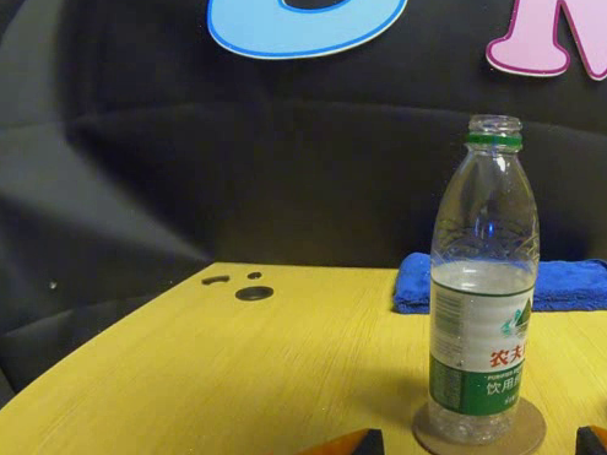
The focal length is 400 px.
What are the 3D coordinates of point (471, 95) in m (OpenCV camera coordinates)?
(0.197, -0.197, 0.449)

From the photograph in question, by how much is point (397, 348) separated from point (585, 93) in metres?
0.441

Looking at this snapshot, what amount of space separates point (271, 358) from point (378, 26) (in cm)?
44.2

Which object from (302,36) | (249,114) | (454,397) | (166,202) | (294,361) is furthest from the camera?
(166,202)

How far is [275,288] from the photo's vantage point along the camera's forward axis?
54.5cm

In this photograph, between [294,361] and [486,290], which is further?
[294,361]

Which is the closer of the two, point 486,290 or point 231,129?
point 486,290

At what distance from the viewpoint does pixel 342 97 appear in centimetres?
49.4

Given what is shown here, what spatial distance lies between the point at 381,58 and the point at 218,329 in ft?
1.351

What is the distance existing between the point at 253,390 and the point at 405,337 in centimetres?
16.9

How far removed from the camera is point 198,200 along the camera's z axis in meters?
0.608

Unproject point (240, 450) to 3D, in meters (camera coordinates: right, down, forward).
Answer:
(-0.063, 0.169, 0.240)

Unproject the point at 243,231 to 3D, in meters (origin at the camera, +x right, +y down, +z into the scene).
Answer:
(-0.095, 0.005, 0.615)

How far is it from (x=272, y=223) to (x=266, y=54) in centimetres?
27.1

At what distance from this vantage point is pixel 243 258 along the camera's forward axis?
0.637 meters

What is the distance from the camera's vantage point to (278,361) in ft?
1.185

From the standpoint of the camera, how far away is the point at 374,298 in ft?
1.599

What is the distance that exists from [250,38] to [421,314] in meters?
0.458

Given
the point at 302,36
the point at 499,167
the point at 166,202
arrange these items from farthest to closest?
the point at 166,202 > the point at 302,36 > the point at 499,167

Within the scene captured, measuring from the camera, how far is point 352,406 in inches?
11.01

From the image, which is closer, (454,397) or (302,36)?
(454,397)

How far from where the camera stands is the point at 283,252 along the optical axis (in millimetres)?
615

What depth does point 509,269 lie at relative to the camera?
0.564ft
